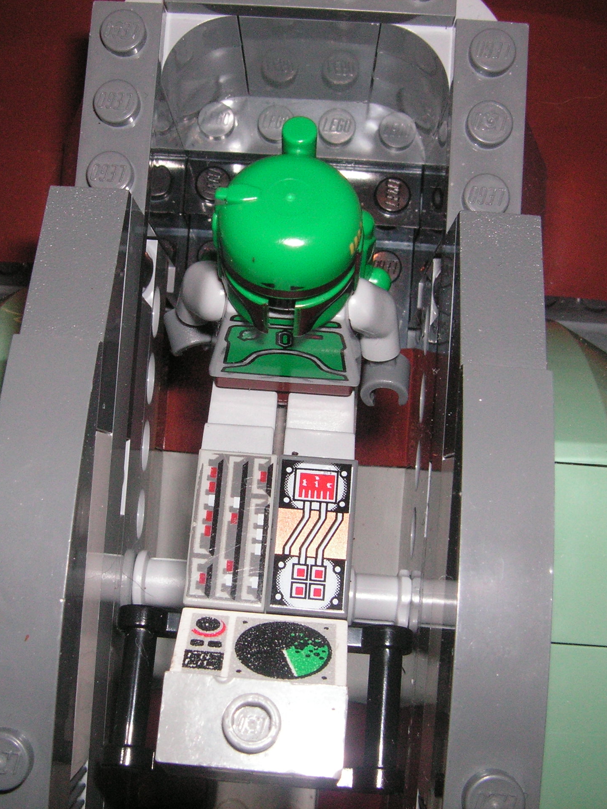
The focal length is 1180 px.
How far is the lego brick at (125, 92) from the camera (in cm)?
13.0
